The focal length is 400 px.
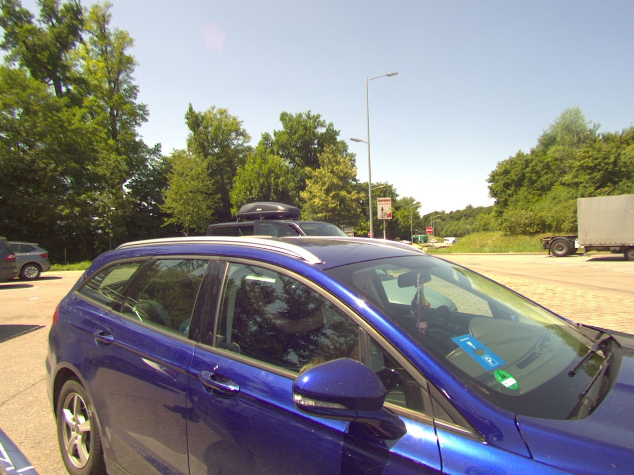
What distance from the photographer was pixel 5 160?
867 inches

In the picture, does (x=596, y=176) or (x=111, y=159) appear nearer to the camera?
(x=111, y=159)

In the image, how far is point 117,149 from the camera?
1358 inches

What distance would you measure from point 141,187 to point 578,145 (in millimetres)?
46526

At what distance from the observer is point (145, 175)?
126 feet

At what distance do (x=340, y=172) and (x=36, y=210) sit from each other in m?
21.8

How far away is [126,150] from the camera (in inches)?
1390

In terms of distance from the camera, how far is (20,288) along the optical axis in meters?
13.4

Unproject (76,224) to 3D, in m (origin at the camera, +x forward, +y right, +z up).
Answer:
(26.59, -16.20, 0.86)

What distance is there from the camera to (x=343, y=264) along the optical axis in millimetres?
2542

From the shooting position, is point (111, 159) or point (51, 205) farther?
point (111, 159)

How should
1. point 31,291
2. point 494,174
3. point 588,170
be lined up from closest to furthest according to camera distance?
point 31,291 → point 588,170 → point 494,174

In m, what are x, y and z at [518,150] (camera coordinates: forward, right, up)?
(48.14, 24.09, 10.14)

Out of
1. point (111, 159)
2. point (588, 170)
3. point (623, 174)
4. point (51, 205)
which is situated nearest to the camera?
point (51, 205)

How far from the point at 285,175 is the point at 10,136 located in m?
20.4

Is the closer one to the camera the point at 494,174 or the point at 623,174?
the point at 623,174

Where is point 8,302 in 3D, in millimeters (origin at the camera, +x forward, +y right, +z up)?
(10145, -7948, -1620)

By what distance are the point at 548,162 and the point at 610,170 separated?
47.2 ft

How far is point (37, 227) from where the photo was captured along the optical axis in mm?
26722

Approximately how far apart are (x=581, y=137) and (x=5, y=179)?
5045 centimetres

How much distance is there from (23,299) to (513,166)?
4919 cm

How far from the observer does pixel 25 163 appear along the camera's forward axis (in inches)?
946

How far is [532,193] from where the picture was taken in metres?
45.0
